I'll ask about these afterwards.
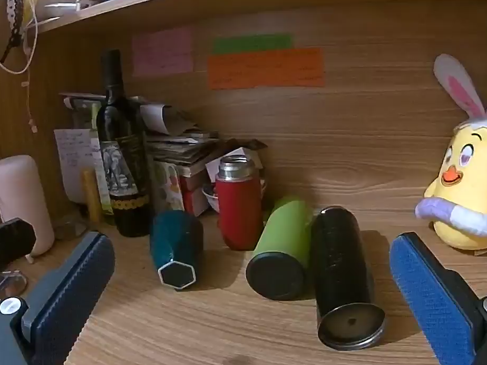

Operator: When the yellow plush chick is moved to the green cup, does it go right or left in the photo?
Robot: left
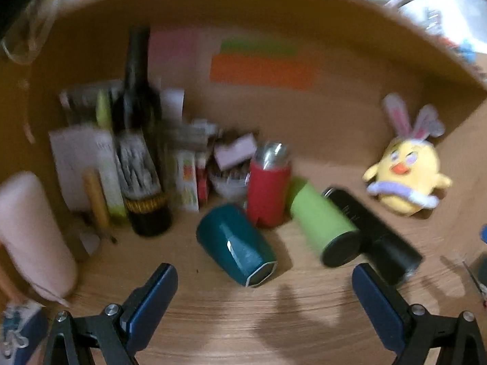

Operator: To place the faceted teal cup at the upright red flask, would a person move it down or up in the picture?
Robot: up
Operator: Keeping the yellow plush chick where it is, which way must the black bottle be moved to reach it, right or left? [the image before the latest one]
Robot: right
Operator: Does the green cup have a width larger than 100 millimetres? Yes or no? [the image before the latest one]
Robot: no
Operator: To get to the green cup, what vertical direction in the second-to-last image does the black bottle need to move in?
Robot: down
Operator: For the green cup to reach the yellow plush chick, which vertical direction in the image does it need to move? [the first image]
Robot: up
